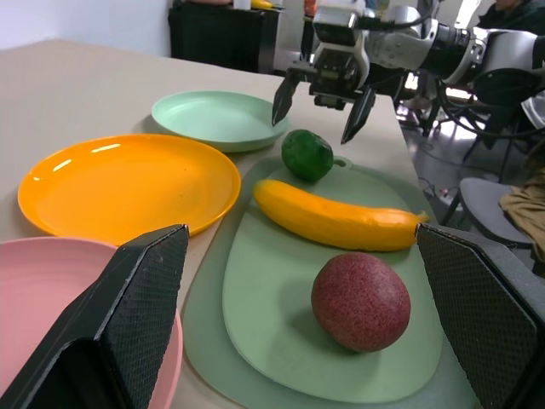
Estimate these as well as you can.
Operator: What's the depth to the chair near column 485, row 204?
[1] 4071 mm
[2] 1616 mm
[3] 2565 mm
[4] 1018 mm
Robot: [4] 1018 mm
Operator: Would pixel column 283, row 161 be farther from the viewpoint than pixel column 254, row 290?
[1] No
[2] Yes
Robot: [2] Yes
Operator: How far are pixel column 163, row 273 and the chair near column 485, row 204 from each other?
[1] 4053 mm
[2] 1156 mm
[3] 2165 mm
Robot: [2] 1156 mm
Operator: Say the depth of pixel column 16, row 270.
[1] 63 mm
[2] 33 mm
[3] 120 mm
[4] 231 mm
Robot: [4] 231 mm
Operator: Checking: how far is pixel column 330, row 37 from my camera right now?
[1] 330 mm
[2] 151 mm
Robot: [1] 330 mm
